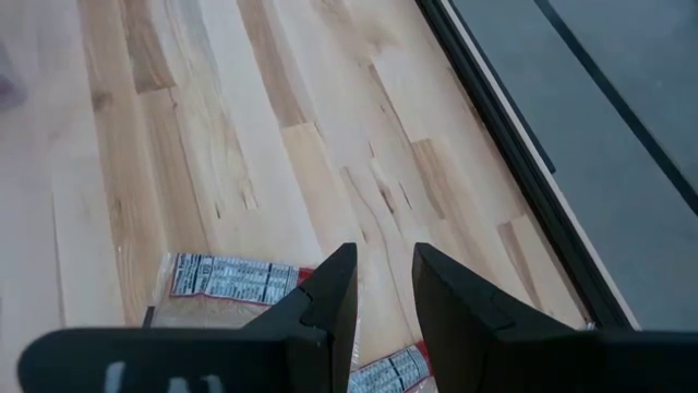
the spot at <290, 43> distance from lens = 16.7 inches
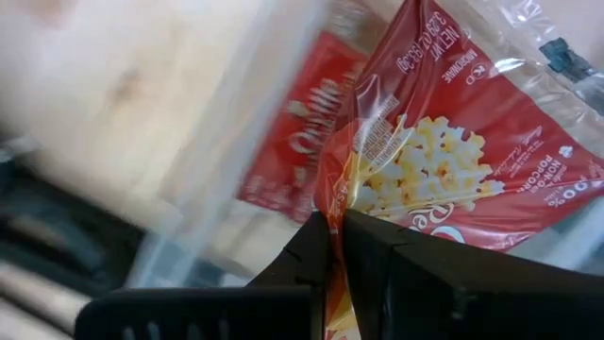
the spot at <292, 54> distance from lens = 8.7 inches
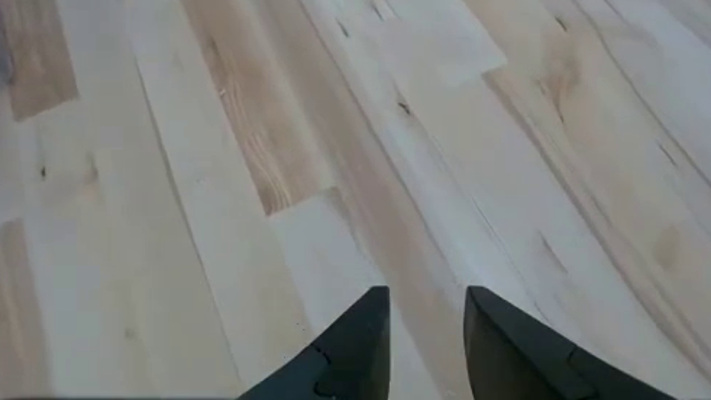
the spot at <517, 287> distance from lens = 9.2 inches
